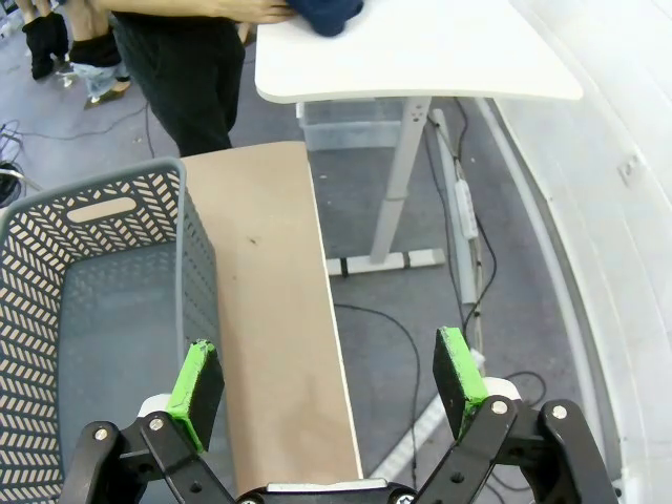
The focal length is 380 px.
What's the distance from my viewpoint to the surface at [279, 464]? 32.1 centimetres
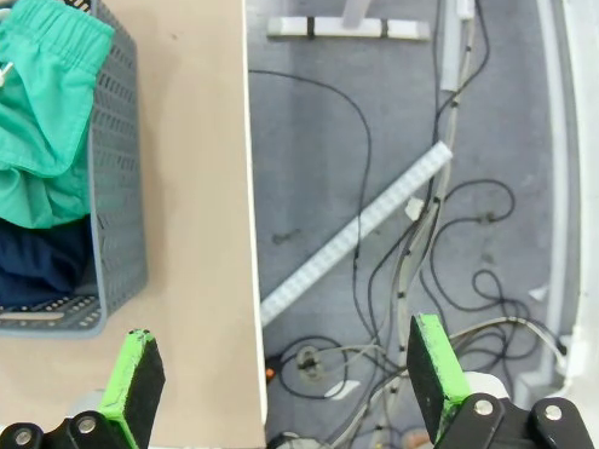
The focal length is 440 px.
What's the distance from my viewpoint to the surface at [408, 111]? 112.4 centimetres
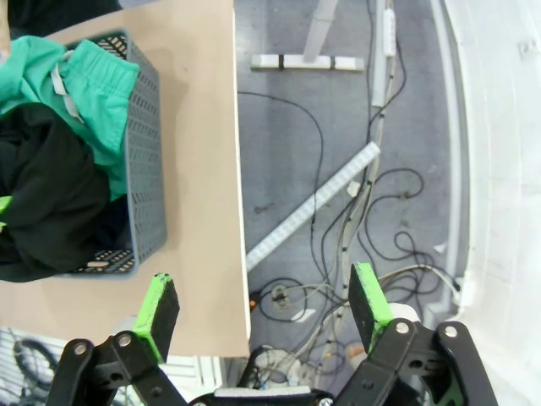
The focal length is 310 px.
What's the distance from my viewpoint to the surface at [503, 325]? 86.8 centimetres
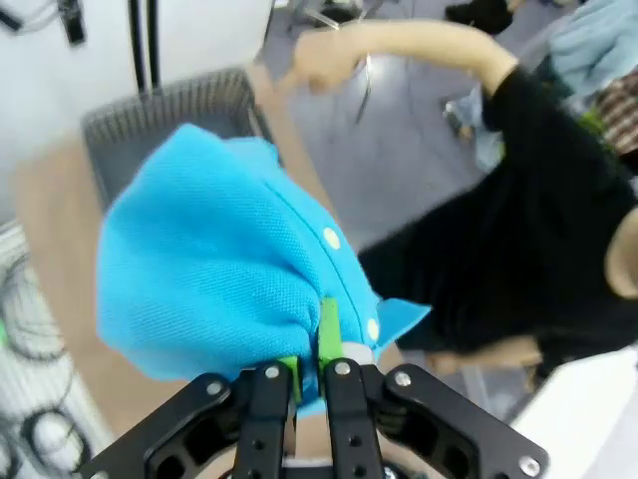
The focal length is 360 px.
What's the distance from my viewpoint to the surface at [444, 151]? 205.9 centimetres
